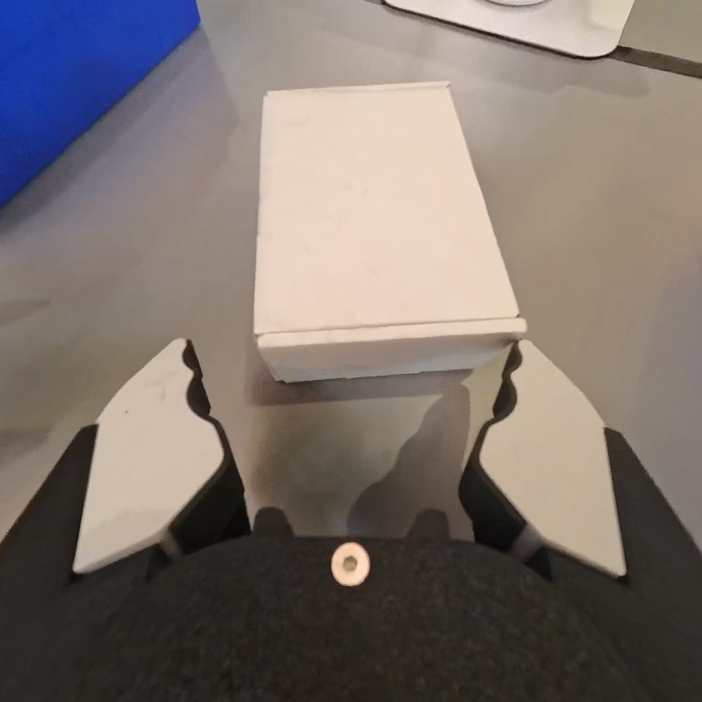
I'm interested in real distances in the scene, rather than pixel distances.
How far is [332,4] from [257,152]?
21.5 centimetres

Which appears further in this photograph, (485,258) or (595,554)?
(485,258)

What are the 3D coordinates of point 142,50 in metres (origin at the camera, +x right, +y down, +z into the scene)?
(-0.170, -0.246, 0.254)

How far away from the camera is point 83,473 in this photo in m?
0.07

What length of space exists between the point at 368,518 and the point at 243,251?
0.17 m

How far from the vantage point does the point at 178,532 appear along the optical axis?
2.31 inches

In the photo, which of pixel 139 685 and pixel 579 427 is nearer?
pixel 139 685

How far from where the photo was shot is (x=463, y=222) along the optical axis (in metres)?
0.14

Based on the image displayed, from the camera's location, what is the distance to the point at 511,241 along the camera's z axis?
0.651 ft

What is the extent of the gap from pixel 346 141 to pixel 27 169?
9.10 inches

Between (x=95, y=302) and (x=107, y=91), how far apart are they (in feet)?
0.61

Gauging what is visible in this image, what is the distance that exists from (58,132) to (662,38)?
0.51 meters

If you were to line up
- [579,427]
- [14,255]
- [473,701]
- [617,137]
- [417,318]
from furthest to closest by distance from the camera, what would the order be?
[617,137] → [14,255] → [417,318] → [579,427] → [473,701]

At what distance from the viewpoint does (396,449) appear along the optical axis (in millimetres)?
154

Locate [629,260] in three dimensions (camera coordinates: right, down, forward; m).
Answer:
(0.176, -0.057, 0.191)

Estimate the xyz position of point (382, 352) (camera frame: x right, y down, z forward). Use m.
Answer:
(0.013, 0.000, 0.129)

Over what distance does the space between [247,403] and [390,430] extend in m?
0.08

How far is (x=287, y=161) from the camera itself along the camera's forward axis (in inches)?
5.99

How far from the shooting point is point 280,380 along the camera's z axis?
15.3 centimetres

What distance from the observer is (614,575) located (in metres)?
0.05

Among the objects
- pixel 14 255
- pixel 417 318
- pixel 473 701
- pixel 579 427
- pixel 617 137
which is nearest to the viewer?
pixel 473 701

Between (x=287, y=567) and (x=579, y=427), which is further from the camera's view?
(x=579, y=427)

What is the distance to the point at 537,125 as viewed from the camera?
0.24 metres
